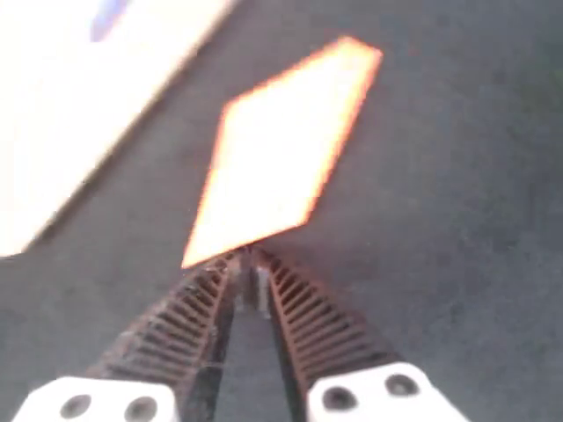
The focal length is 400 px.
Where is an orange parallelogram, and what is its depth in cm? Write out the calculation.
Pixel: (284, 131)
Edges: (218, 130), (326, 179)
Size in pixels = sqrt((326 - 218)^2 + (179 - 130)^2) = 119 px
True size: about 3.3 cm
Depth = focal length * true size / size in pixels = 400 * 3.3 / 119 = 11.1 cm
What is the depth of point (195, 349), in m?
0.086
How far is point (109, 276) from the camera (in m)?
0.123
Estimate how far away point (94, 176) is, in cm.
11.2
